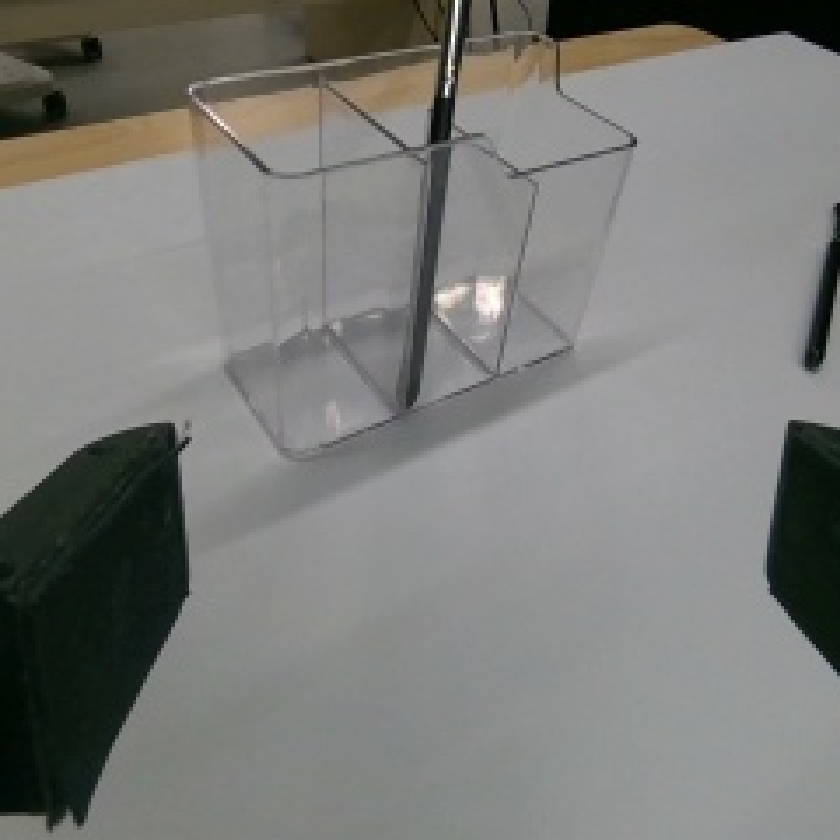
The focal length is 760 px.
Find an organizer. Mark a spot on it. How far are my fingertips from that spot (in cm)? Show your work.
Where the fingertips would meet: pixel (465, 470), depth ~ 11.4 cm
Organizer: pixel (351, 225), depth ~ 19.7 cm
Ahead = object depth - fingertip depth = 19.7 - 11.4 = 8.3 cm
Right of the fingertips ~ -2.2 cm
Down from the fingertips ~ -5.8 cm
Distance = sqrt(ahead**2 + right**2 + down**2) = sqrt(8.3**2 + (-2.2)**2 + (-5.8)**2) = 10.4 cm
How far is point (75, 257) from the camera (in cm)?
32.1
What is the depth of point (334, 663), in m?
0.200
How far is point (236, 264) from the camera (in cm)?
22.0
